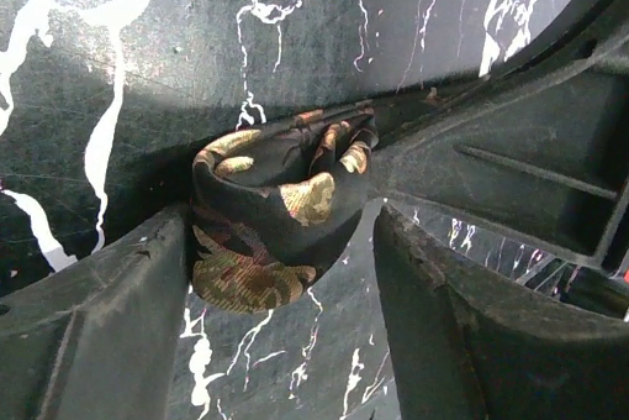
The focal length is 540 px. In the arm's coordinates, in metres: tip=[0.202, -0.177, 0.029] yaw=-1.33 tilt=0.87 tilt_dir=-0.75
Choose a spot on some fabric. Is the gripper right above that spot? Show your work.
Fabric: at (281, 180)
Where the gripper would land: (280, 213)
Gap right in the image: about -0.005 m
Gap up in the image: about 0.014 m
Image right, in the arm's axes = (cos(yaw), sin(yaw)) = (cos(-1.33), sin(-1.33)) = (0.238, -0.971)
Image up, in the arm's axes = (-sin(yaw), cos(yaw)) = (0.971, 0.238)
Move = gap right * image right + gap up * image up = -0.005 * (0.238, -0.971) + 0.014 * (0.971, 0.238) = (0.012, 0.008) m
Target = tip + move = (0.202, -0.177) + (0.012, 0.008) = (0.214, -0.169) m
Distance to move = sqrt(0.012^2 + 0.008^2) = 0.014 m
Lined up (within 0.02 m)? 0.014 < 0.02, so yes
